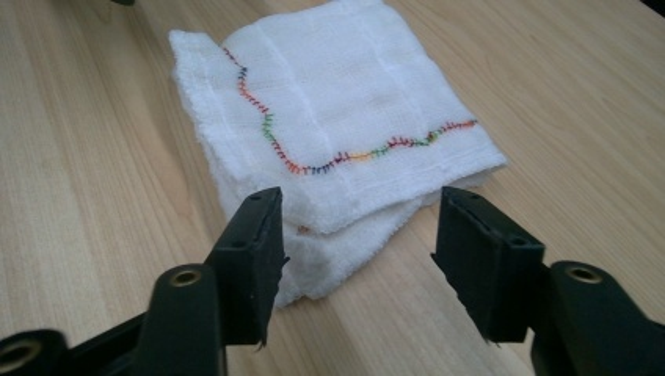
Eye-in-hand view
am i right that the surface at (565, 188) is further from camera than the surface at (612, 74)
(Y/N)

N.

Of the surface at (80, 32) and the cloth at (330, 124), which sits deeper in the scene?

The surface at (80, 32).

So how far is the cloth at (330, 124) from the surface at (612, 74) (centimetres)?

Approx. 26.1cm.

